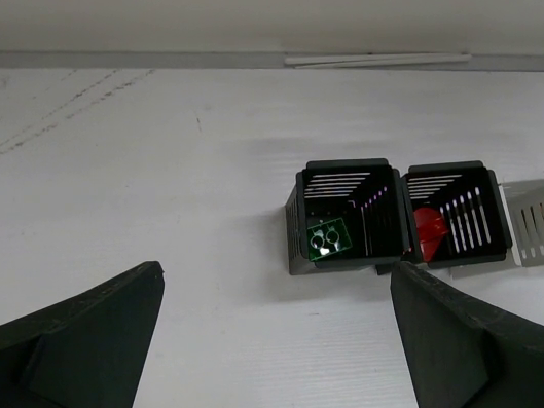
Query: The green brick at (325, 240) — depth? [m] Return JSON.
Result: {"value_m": 0.398}
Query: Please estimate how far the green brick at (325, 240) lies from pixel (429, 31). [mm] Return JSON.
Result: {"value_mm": 286}
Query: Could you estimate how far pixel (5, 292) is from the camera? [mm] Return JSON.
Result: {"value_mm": 371}
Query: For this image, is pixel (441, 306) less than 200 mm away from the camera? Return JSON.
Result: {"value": true}
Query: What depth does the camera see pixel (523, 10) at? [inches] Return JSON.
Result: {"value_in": 17.5}
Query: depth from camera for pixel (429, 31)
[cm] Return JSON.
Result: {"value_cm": 47.6}
